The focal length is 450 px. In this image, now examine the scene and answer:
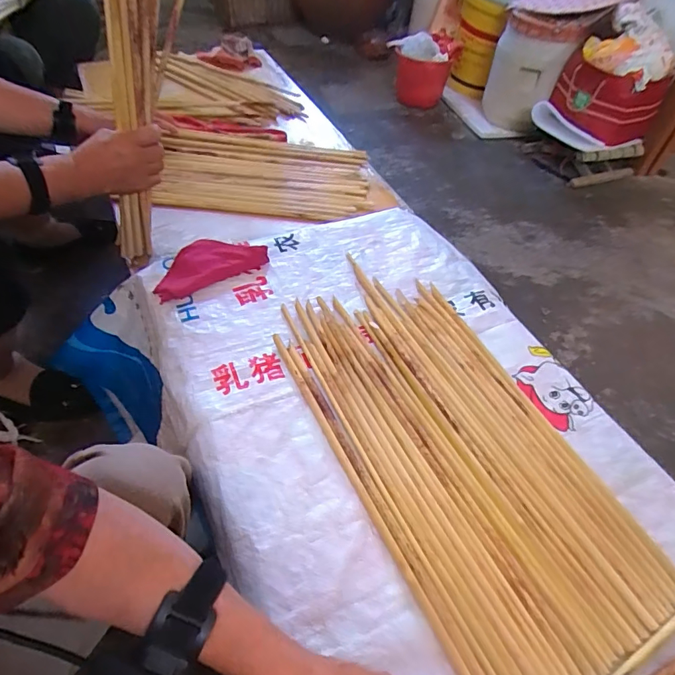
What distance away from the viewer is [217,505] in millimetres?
463

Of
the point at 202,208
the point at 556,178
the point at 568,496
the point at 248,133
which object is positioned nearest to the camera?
the point at 568,496

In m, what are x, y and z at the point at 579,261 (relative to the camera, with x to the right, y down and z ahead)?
(0.637, -0.200, 1.195)

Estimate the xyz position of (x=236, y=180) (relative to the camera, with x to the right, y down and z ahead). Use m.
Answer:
(-0.207, -0.322, 0.930)

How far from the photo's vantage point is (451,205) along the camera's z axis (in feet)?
4.32

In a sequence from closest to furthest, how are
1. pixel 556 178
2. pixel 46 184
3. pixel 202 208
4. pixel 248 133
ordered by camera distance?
pixel 46 184
pixel 202 208
pixel 248 133
pixel 556 178

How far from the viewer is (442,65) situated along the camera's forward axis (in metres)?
1.53

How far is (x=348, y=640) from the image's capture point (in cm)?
39.1

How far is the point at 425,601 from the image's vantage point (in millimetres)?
410

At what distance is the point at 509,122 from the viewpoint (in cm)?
151.2

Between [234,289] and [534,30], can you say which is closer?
[234,289]

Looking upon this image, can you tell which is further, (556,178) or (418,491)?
(556,178)

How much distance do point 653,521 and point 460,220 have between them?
969 millimetres

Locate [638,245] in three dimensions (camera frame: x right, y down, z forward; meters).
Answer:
(0.836, -0.257, 1.261)

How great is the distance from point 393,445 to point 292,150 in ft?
2.46

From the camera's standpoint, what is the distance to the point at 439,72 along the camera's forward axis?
60.65 inches

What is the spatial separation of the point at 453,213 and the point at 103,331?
98.0 centimetres

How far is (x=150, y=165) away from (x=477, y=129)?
1268mm

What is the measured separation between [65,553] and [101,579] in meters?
0.03

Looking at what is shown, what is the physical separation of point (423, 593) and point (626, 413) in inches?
28.51

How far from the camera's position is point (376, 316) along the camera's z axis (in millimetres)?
630

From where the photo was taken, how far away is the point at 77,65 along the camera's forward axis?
118.3 cm

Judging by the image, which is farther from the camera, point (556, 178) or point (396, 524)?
point (556, 178)
